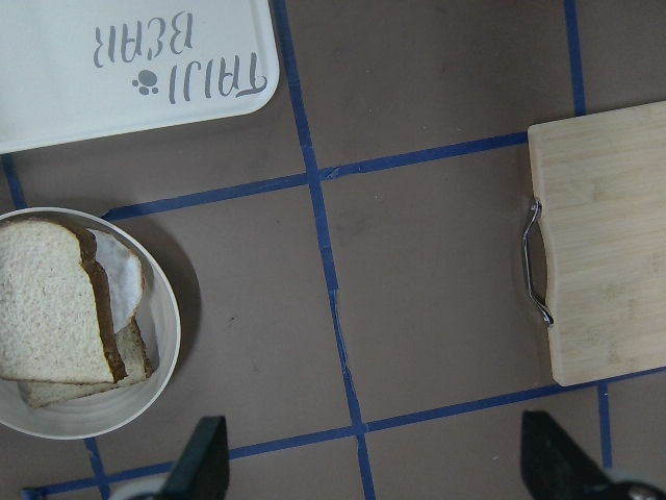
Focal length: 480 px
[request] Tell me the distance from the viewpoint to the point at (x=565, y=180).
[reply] Depth: 410 mm.
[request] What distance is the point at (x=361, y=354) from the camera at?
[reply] Depth: 444 mm.
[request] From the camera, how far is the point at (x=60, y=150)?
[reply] Around 399 mm.
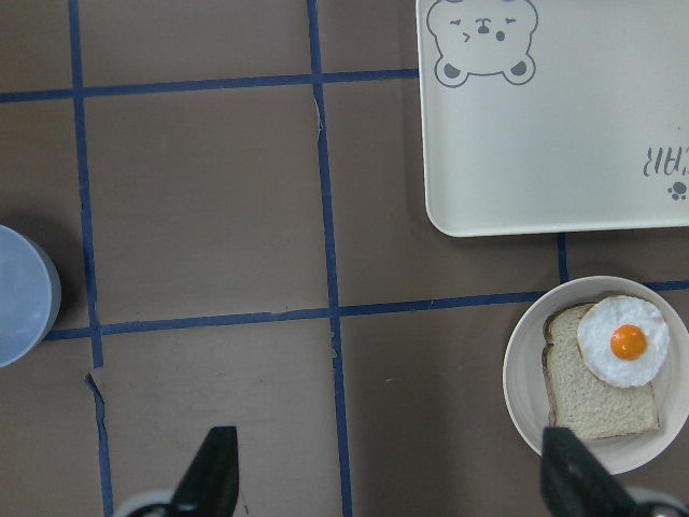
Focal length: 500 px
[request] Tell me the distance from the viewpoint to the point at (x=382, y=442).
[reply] Depth: 514 mm.
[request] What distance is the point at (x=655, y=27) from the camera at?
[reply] Depth: 522 mm.
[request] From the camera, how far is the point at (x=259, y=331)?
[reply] Around 508 mm.
